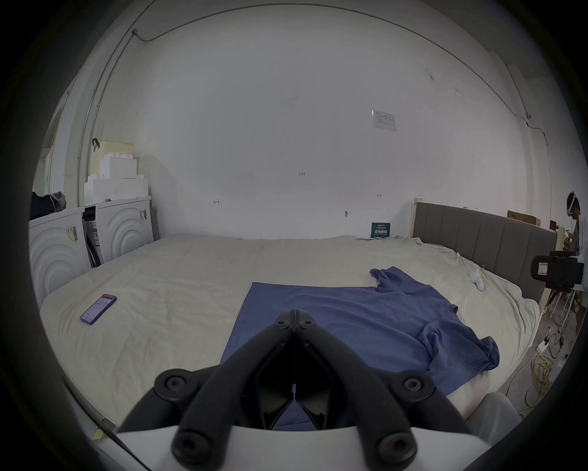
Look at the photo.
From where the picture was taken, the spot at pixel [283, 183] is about 119.0 cm away.
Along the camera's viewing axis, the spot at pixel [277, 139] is 111.3 cm out.
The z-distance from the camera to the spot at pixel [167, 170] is 113.1 cm.
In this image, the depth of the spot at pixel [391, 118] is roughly 106.3 cm.
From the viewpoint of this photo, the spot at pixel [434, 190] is 121.1 cm away.
